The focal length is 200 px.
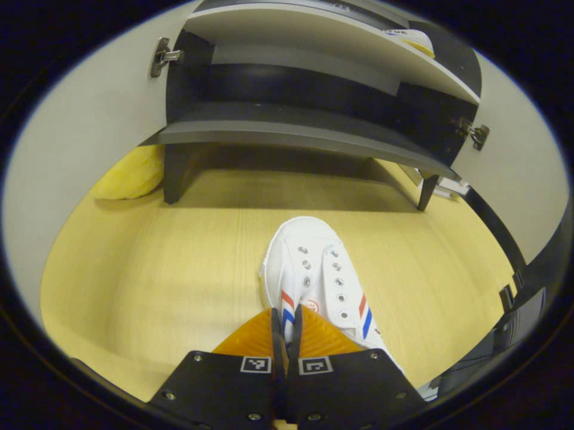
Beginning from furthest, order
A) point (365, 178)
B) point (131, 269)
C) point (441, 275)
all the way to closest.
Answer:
1. point (365, 178)
2. point (441, 275)
3. point (131, 269)

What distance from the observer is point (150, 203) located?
20.8 centimetres

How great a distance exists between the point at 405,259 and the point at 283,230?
173mm

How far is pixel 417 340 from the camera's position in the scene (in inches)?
4.99

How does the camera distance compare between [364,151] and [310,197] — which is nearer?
[364,151]

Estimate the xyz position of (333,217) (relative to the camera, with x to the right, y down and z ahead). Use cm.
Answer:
(6.2, 0.3, 24.8)

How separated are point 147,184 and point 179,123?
0.111 meters

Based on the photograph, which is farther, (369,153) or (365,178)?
(365,178)

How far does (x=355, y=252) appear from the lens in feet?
0.691

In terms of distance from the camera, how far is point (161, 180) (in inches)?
8.69

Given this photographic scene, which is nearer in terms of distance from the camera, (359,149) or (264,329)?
(264,329)

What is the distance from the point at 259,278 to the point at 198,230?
0.302ft

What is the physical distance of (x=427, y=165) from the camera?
194 mm

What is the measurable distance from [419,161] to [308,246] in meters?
0.183

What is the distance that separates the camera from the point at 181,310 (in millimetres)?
129

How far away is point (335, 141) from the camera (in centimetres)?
16.1

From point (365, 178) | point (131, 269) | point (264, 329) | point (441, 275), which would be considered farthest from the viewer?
point (365, 178)

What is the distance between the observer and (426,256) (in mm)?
224

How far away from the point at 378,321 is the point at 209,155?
378 mm

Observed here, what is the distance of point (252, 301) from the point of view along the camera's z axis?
151 mm

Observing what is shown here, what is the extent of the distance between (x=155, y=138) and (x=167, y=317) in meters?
0.180

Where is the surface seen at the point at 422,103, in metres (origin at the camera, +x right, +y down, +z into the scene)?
(0.297, -0.280, 0.268)

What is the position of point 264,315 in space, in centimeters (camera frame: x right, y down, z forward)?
(-1.5, 7.5, 11.0)
